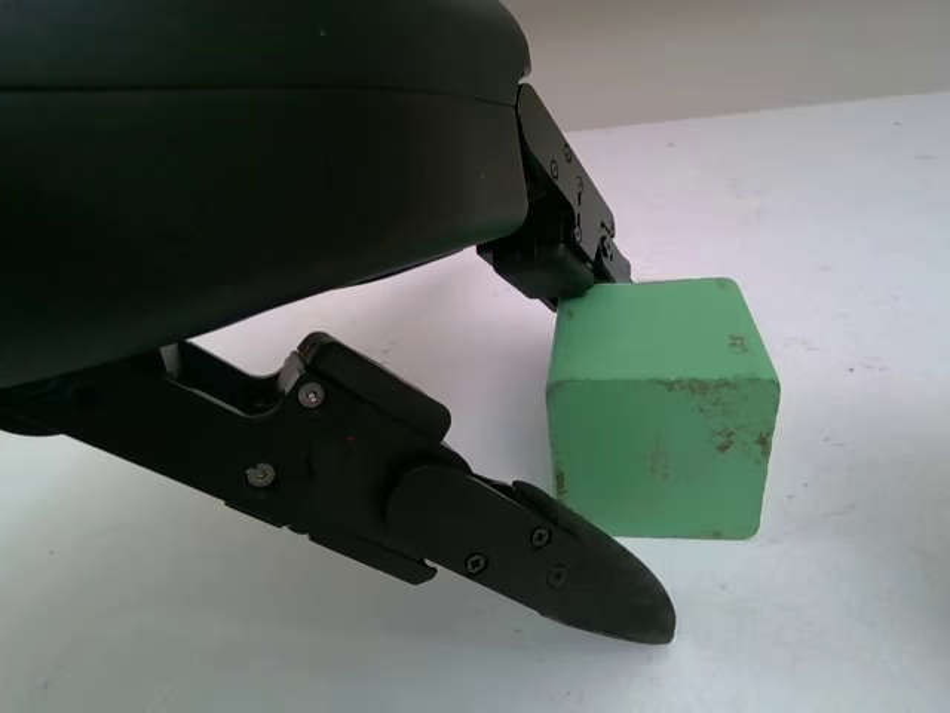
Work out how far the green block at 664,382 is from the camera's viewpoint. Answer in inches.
4.2

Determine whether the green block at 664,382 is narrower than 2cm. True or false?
false

